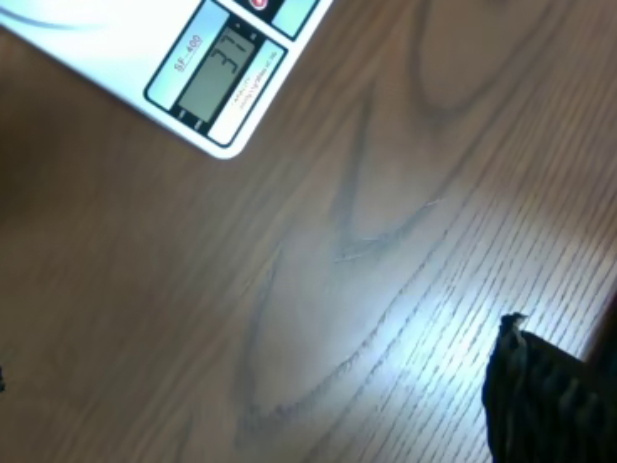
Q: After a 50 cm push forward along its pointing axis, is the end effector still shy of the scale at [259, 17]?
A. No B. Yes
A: A
